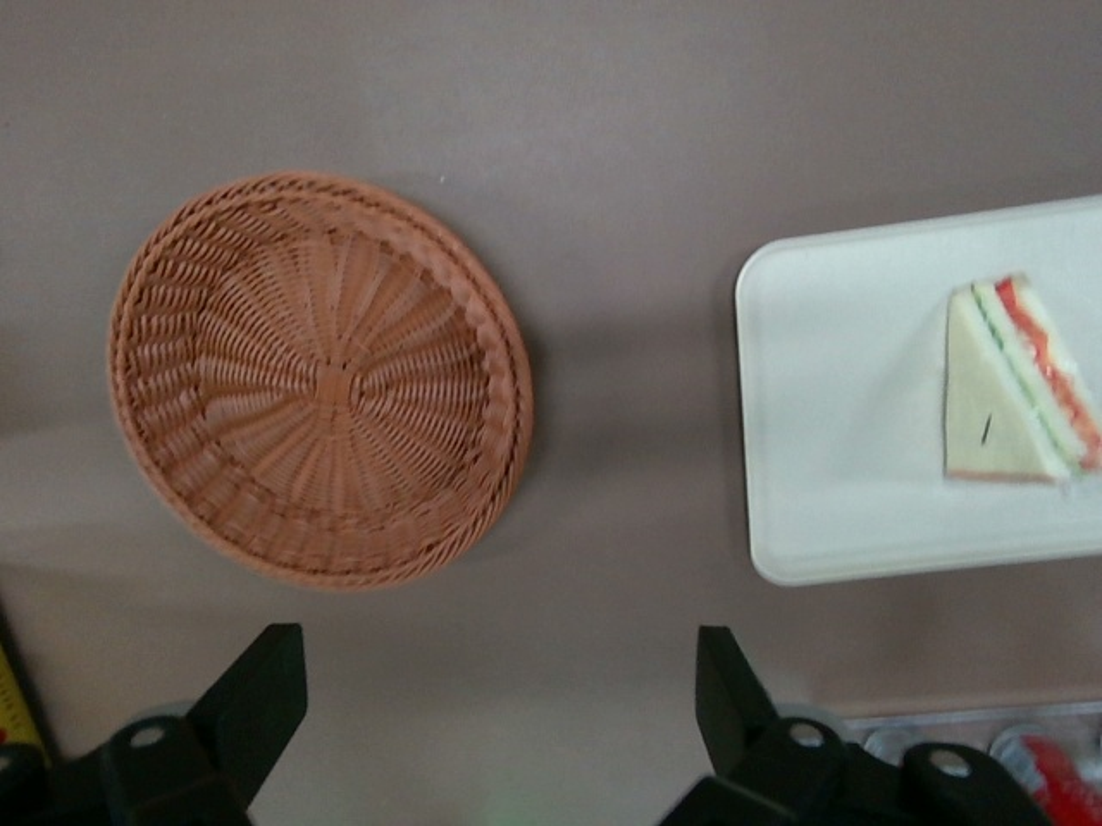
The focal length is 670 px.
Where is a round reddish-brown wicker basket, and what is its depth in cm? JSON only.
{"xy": [319, 362], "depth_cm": 48.3}
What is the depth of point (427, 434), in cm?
49.7
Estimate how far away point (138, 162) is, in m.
0.463
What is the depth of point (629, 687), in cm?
57.8
